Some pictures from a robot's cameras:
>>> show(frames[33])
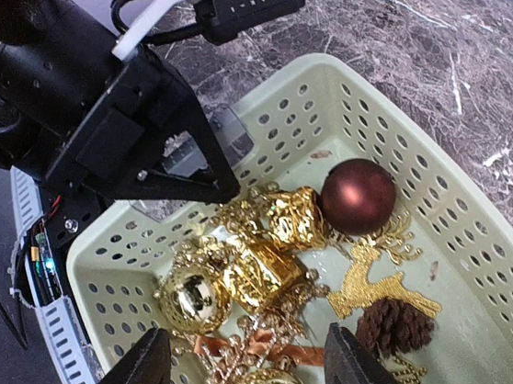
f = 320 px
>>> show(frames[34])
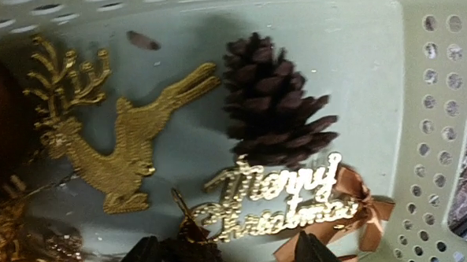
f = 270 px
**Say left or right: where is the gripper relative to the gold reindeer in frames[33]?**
Left.

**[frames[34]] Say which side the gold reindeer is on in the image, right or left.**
Left.

